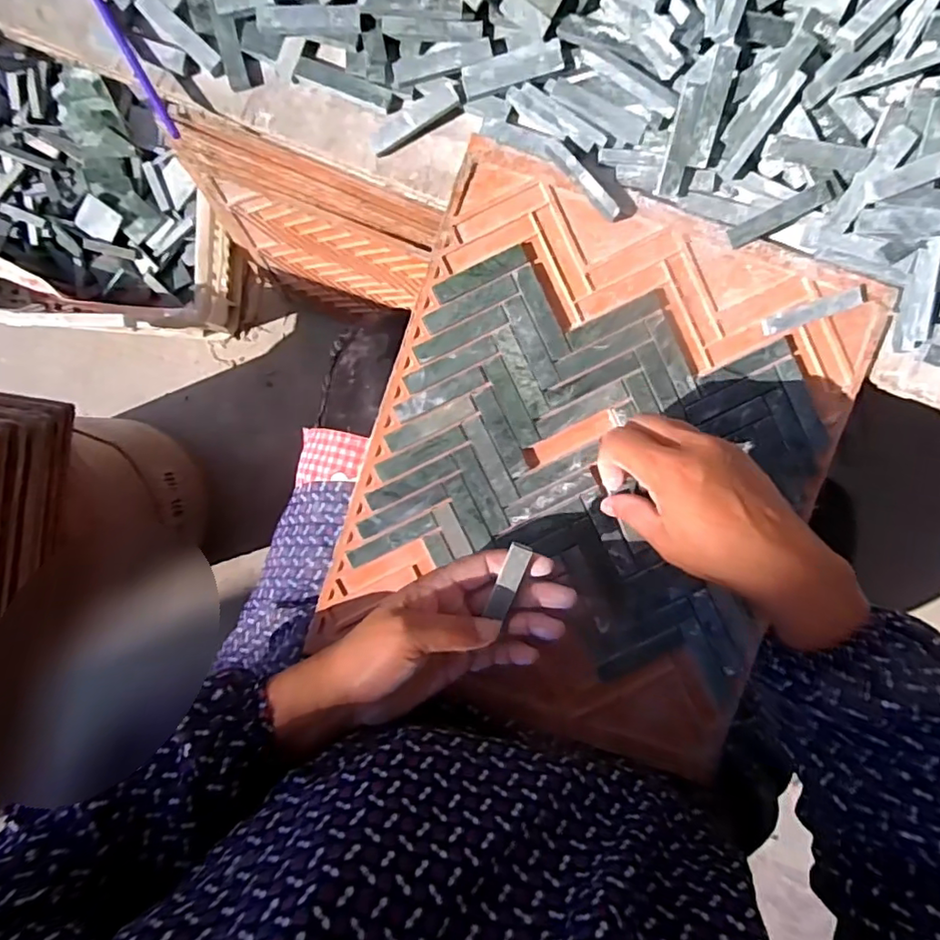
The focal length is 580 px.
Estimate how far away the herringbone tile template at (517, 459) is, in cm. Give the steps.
Endpoints: (687, 215), (504, 715)
Real size ≈ 35.7 cm
Apparent size = √((687 - 504)² + (715 - 215)²) = 532 px
Depth = focal length · real size / apparent size = 580 · 35.7 / 532 = 38.9 cm
